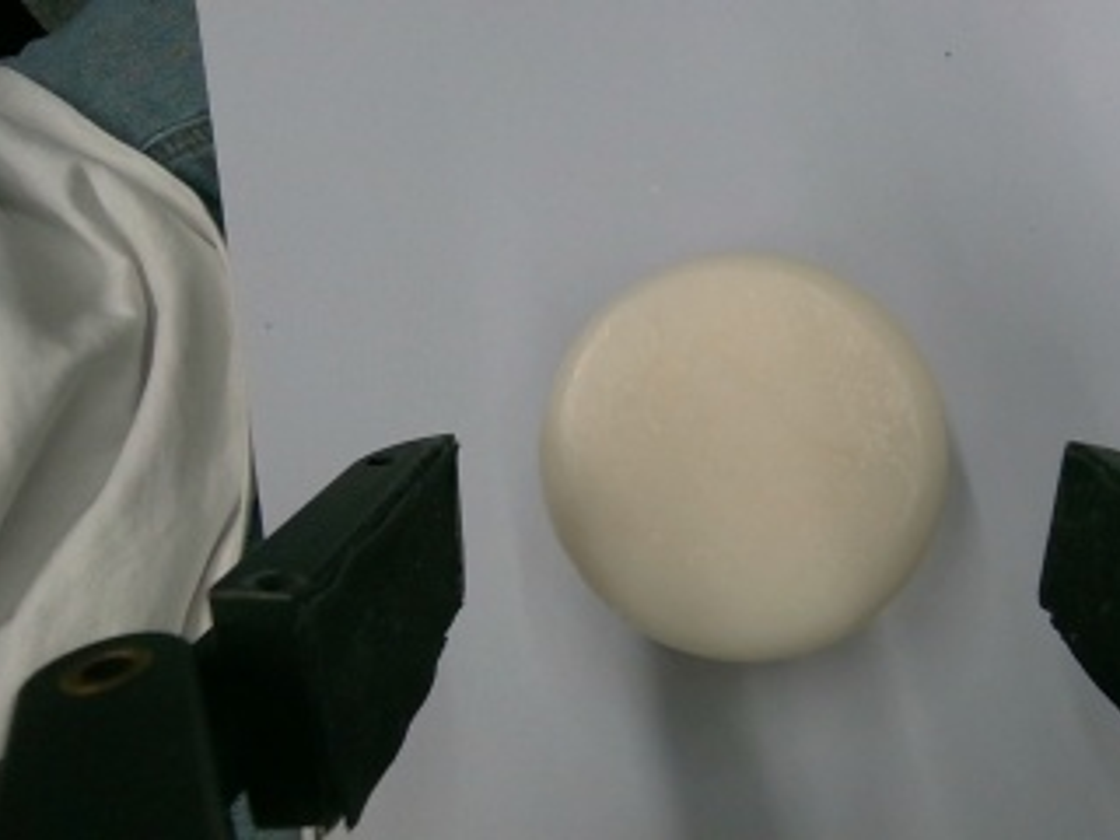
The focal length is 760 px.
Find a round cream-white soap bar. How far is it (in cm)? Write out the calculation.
Location: (743, 446)
Opposite edges: (603, 314), (888, 599)
Apparent span = sqrt((888 - 603)^2 + (599 - 314)^2) = 403 px
Actual span: about 6.2 cm
Depth = focal length * actual span / apparent span = 760 * 6.2 / 403 = 11.7 cm
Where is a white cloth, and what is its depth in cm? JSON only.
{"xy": [92, 463], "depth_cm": 23.6}
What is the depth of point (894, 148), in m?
0.160
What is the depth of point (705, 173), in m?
0.161
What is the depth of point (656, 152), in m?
0.163
